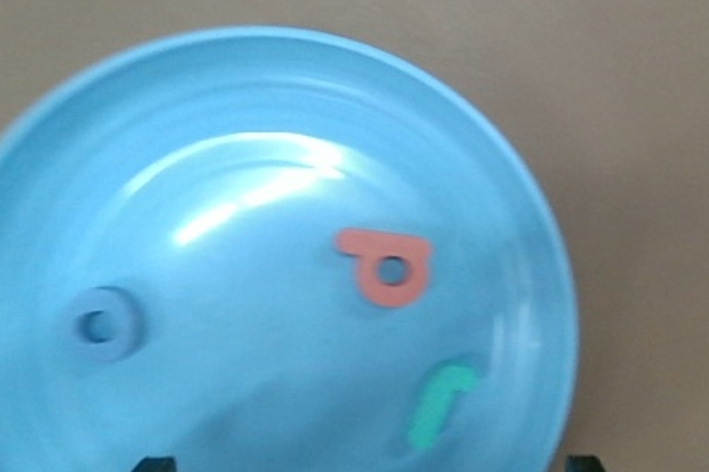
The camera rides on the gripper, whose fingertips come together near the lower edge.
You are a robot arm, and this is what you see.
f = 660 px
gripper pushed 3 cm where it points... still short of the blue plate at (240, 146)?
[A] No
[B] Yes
B
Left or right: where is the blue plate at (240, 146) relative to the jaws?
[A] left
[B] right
A
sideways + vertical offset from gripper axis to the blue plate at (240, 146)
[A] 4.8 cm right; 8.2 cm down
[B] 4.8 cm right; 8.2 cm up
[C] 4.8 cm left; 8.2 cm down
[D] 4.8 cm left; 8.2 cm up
D
